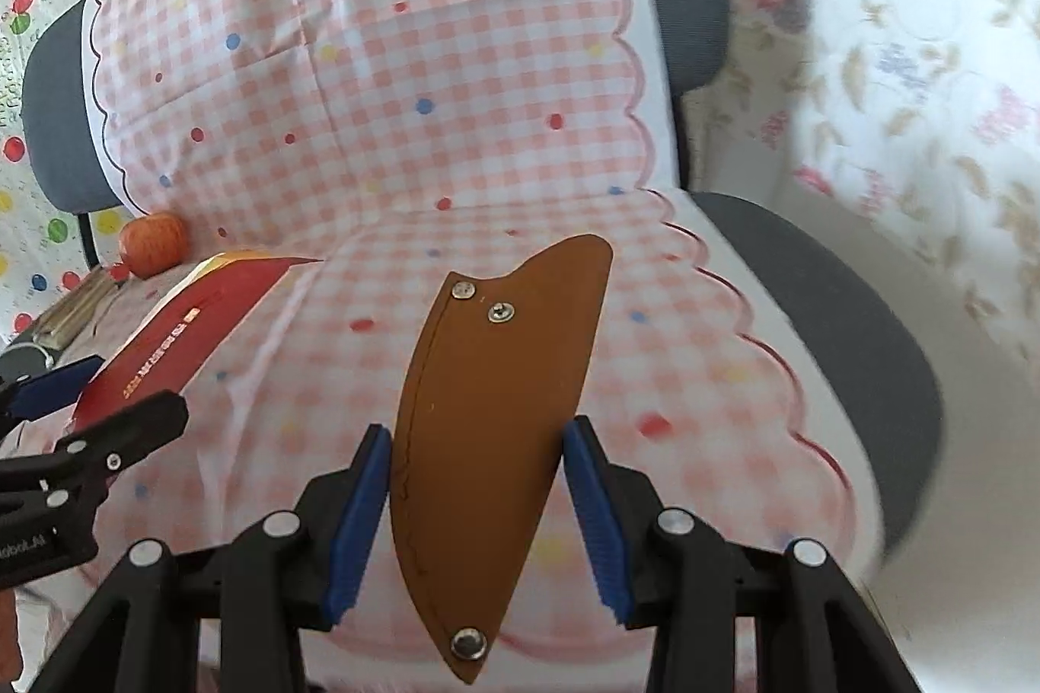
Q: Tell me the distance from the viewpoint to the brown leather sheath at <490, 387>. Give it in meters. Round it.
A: Somewhere near 0.13 meters.
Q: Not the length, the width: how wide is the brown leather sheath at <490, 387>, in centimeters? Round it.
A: I'd put it at 5 centimeters.
